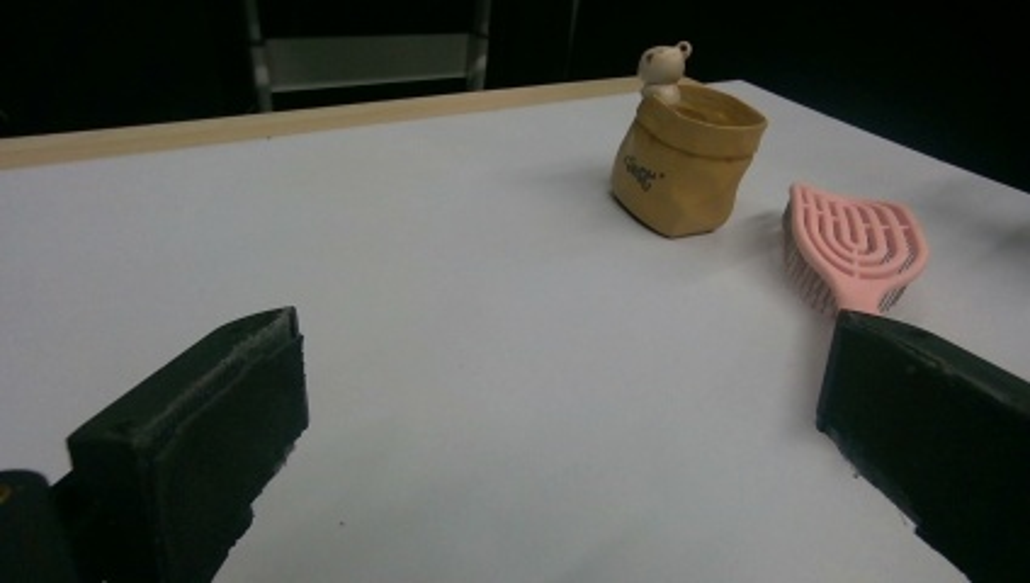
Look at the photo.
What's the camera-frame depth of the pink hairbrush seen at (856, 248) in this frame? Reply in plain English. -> The pink hairbrush seen at (856, 248) is at a depth of 304 millimetres.
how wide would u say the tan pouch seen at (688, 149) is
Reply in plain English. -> To fit around the tan pouch seen at (688, 149), the fingers should spread 74 millimetres.
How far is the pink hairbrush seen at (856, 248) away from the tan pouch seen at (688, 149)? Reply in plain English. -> A string stretched from the pink hairbrush seen at (856, 248) to the tan pouch seen at (688, 149) would measure 113 millimetres.
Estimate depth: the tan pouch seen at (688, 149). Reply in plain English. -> Seen from the camera, the tan pouch seen at (688, 149) lies at a depth of 305 millimetres.
